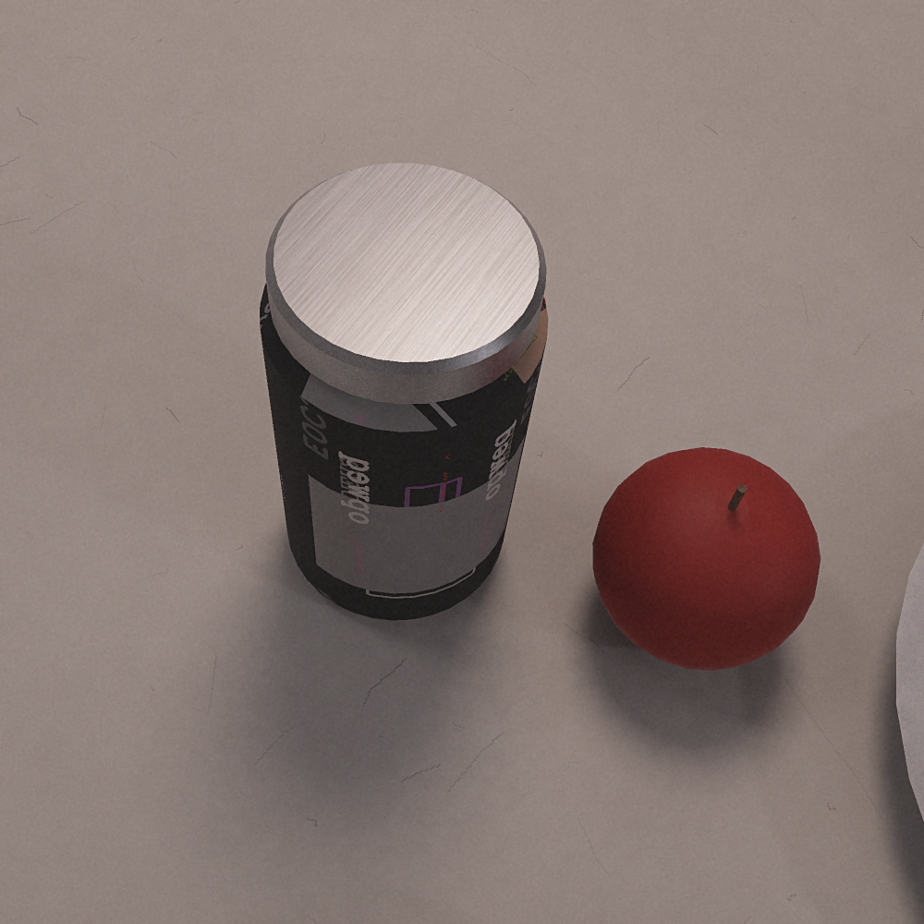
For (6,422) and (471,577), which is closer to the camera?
(471,577)

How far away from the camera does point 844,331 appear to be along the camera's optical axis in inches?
16.76

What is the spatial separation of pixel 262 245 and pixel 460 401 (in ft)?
0.665

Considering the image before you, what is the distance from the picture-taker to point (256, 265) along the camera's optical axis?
0.423 metres

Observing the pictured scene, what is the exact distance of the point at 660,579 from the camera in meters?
0.306

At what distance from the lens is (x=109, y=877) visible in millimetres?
302

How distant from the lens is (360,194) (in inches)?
10.42

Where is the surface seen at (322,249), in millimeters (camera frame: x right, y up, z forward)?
(-32, 49, 254)

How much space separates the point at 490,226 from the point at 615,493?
4.04 inches

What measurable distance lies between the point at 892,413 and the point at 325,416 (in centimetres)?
24.2

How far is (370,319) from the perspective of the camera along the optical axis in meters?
0.244

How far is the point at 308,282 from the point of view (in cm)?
24.9

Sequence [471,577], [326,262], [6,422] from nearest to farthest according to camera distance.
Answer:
1. [326,262]
2. [471,577]
3. [6,422]

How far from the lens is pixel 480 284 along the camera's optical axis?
25.2 cm

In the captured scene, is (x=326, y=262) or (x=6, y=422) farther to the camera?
(x=6, y=422)

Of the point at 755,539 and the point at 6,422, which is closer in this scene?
the point at 755,539

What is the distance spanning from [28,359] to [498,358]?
218 mm

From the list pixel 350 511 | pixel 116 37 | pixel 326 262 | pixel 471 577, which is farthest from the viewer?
pixel 116 37

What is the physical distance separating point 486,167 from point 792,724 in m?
0.253

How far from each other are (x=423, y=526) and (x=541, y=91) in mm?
270

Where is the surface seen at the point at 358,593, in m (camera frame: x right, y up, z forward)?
(-0.031, -0.039, 0.330)

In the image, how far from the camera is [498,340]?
0.802 ft

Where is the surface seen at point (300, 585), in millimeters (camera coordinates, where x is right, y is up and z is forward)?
(-52, -39, 353)
